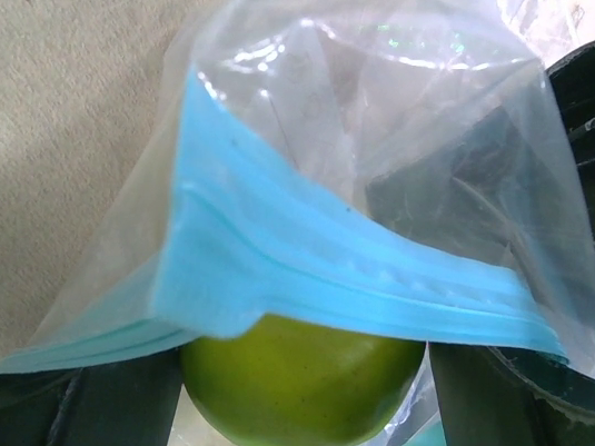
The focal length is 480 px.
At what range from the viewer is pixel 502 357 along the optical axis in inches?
3.47

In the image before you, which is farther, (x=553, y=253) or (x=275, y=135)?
(x=275, y=135)

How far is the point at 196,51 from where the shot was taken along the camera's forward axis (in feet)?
0.43

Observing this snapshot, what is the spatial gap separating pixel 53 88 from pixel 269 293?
2.65 inches

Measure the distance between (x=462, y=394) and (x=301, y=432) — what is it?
0.04 meters

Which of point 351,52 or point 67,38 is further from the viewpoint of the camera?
point 351,52

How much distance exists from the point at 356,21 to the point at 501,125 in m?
0.06

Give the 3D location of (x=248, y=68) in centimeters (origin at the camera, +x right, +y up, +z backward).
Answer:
(-1.4, 4.5, -13.9)

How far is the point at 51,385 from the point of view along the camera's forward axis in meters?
0.08

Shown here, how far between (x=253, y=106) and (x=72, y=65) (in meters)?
0.05

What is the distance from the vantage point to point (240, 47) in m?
0.14

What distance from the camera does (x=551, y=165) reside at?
11.7cm

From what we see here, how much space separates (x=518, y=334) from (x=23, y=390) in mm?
91

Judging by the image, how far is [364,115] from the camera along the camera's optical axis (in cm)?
15.6

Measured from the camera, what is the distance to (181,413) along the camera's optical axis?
0.18 m

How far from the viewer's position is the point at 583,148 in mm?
115

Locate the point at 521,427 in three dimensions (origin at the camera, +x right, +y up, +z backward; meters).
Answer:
(0.035, -0.032, -0.072)

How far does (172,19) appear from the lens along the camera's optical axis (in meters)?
0.12

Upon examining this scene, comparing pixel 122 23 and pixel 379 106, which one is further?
pixel 379 106

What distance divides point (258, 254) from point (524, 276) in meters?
0.06

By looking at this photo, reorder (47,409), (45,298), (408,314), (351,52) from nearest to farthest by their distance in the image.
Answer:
(47,409)
(408,314)
(45,298)
(351,52)

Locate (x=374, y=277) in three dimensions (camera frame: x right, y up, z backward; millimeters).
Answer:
(16, -11, -100)

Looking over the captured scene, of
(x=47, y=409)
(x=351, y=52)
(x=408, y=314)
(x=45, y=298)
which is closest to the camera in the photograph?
(x=47, y=409)
